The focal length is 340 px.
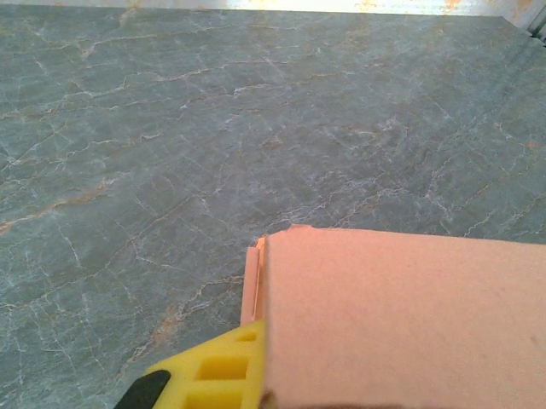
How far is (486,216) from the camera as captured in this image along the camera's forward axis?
255 mm

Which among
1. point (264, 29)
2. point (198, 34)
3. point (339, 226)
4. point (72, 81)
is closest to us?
point (339, 226)

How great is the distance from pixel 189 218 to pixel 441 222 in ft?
0.586

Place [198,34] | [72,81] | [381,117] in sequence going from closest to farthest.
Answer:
[72,81] < [381,117] < [198,34]

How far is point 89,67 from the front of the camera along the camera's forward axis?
283 mm

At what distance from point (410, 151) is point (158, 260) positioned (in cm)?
22.2

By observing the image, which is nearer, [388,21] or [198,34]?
[198,34]

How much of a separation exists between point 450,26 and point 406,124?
10.45 inches

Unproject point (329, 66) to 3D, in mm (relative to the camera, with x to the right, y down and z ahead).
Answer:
(63, -144, 347)

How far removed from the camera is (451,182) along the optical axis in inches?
10.68

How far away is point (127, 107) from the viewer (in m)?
0.261

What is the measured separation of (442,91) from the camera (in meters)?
0.355

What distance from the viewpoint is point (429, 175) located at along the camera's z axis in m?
0.273

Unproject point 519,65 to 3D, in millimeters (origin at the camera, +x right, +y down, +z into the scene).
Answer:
(322, -180, 427)

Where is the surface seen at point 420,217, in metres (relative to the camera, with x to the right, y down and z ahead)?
(0.110, 0.009, 0.243)

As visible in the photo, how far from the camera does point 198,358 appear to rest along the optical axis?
68 millimetres

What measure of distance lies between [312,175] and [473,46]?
0.354 m

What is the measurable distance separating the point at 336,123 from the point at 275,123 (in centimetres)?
5.5

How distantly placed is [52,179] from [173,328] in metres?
0.126

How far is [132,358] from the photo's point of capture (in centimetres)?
16.0

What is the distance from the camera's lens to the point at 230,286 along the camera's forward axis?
18.9 centimetres

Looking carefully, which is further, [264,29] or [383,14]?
[383,14]
